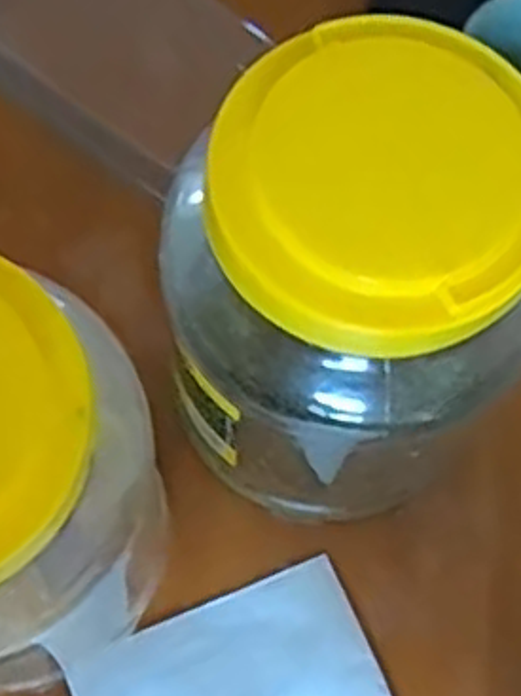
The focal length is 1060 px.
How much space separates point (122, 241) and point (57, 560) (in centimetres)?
17.9

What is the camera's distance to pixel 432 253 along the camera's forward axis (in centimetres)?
35.3

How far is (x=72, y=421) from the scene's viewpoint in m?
0.33

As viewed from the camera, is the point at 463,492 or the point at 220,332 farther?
the point at 463,492

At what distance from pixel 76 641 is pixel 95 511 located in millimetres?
64

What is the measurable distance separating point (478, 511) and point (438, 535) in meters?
0.03

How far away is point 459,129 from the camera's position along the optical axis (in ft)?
1.20

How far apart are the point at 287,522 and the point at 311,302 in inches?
7.82

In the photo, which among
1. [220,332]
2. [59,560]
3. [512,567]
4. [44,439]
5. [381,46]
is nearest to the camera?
[44,439]

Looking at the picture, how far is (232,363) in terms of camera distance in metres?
0.42

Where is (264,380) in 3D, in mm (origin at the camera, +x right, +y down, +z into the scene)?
(1, 13, 416)

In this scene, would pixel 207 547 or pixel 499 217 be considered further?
pixel 207 547

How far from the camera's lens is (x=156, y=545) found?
0.50 metres

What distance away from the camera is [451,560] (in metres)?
0.53

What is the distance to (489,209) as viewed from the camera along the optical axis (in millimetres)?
358

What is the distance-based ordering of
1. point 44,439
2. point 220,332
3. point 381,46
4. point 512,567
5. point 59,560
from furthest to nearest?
point 512,567, point 59,560, point 220,332, point 381,46, point 44,439

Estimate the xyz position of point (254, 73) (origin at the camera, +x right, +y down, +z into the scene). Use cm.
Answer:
(-0.2, -9.5, 37.7)

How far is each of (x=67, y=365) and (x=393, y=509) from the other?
10.08 inches

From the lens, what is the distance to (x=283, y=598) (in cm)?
51.8

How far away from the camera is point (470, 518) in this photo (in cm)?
54.6

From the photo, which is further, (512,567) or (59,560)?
(512,567)

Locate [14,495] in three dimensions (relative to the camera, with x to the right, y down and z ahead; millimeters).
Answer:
(-76, 46, 322)
